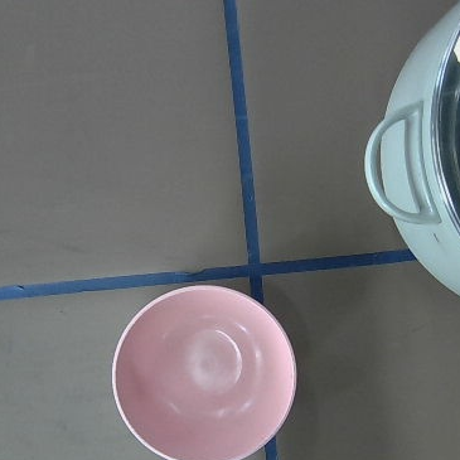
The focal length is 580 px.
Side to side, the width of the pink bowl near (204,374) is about 13.3 centimeters.
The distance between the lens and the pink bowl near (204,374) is 47.0 centimeters.
